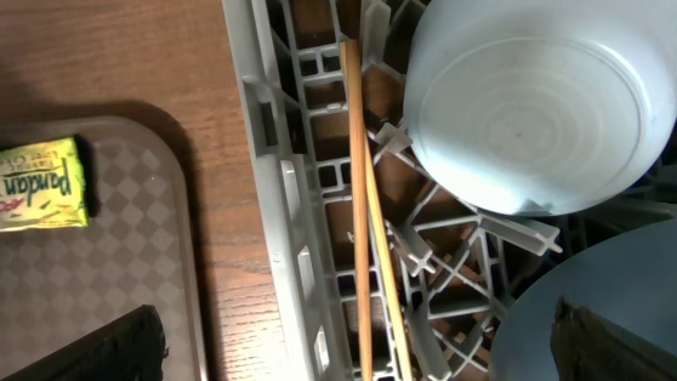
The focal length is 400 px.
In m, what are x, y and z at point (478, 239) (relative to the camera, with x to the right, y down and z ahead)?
(0.084, 0.030, 0.234)

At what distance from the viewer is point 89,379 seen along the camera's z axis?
0.07 metres

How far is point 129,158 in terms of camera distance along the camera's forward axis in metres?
0.26

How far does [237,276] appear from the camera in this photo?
0.26 m

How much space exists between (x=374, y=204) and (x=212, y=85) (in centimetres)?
12.9

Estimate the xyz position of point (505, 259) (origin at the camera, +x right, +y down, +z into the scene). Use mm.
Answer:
(99, 41, 231)

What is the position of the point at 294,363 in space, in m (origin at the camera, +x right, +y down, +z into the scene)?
(-0.018, 0.070, 0.159)

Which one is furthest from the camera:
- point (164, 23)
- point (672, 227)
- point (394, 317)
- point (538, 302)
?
point (164, 23)

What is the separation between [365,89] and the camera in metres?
0.25

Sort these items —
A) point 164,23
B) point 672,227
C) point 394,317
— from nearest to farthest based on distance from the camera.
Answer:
point 672,227 → point 394,317 → point 164,23

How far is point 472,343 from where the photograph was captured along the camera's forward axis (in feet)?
0.76

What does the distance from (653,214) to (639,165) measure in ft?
0.26

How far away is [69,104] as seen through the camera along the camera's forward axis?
0.26 meters

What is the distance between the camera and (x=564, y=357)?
0.275ft

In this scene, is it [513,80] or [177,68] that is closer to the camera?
[513,80]

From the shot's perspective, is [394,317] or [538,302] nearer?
[538,302]

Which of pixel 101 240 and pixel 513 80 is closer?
pixel 513 80

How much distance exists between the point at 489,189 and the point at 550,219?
50 millimetres

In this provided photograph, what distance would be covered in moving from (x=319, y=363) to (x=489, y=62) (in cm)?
14.2

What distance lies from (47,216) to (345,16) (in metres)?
0.22

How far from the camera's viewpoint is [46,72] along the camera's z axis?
0.26 m

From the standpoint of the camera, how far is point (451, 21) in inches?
5.88

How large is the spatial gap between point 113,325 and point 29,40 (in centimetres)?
26.4
